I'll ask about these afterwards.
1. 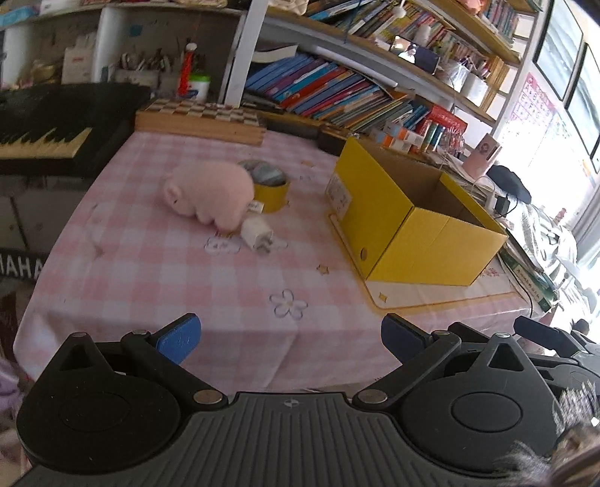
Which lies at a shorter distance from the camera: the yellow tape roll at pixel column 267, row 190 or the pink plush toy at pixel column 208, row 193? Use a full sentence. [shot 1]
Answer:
Depth-wise, of the yellow tape roll at pixel column 267, row 190 and the pink plush toy at pixel column 208, row 193, the nearer is the pink plush toy.
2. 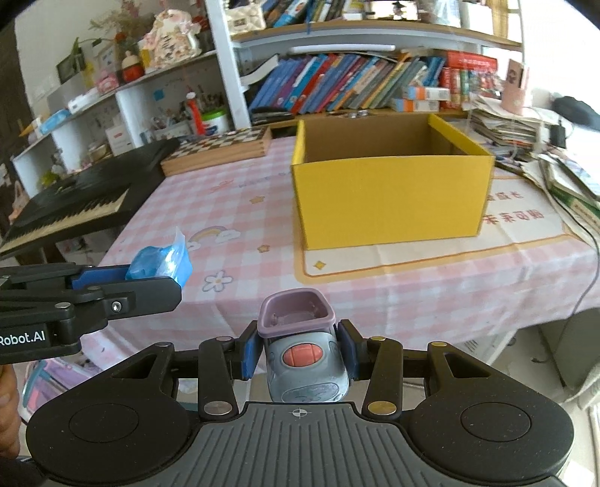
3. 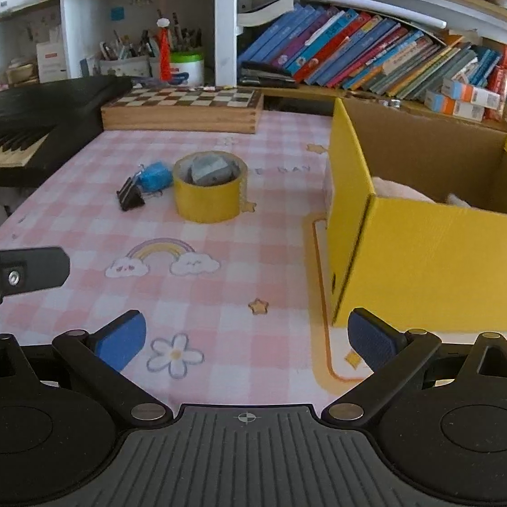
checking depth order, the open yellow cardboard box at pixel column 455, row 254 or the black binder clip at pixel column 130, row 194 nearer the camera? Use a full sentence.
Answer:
In the depth comparison of the open yellow cardboard box at pixel column 455, row 254 and the black binder clip at pixel column 130, row 194, the closer one is the open yellow cardboard box.
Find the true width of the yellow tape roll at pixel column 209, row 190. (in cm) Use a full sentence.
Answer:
The span of the yellow tape roll at pixel column 209, row 190 from edge to edge is 7.4 centimetres.
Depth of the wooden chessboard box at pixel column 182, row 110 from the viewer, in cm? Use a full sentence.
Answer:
Seen from the camera, the wooden chessboard box at pixel column 182, row 110 lies at a depth of 53.3 centimetres.
